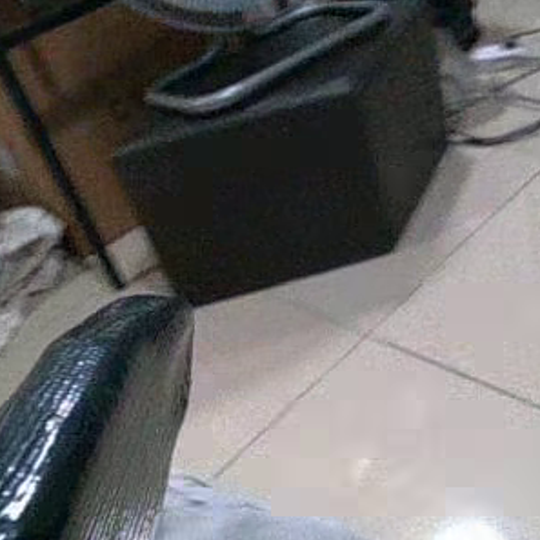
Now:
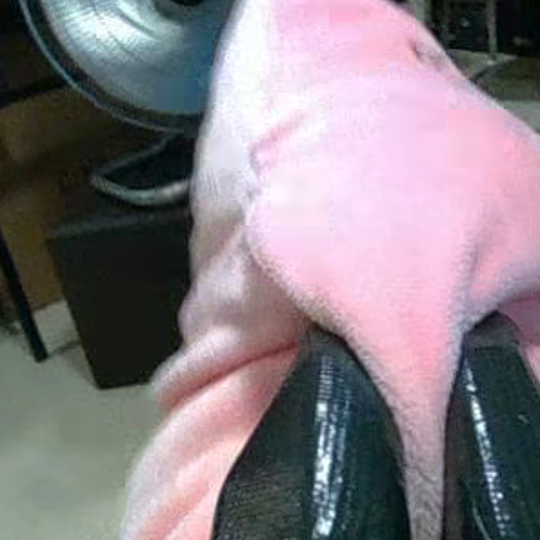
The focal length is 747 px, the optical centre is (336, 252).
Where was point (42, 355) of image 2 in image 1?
[122, 284]
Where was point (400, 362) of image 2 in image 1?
out of view
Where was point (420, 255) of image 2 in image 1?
out of view
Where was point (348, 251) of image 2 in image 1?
out of view
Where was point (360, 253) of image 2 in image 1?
out of view
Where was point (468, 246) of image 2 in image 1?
out of view
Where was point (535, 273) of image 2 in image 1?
out of view
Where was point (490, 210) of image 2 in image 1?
out of view
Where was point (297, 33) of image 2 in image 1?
out of view
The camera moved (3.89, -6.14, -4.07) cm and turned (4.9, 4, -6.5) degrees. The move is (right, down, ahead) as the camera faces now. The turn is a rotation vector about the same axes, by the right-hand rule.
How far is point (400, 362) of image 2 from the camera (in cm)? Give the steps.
Same point in image 1: out of view, so can't triangulate
Depth ≈ 7.2 cm
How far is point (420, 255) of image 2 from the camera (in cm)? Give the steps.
Same point in image 1: out of view, so can't triangulate
Depth ≈ 8.4 cm
